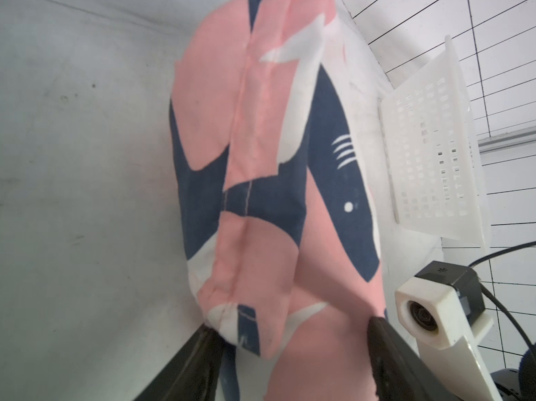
### What is the depth value of the white basket at 436,171 in cm? Number only.
37

### With respect to the gripper, is the white basket at 436,171 located on the left or on the right?
right

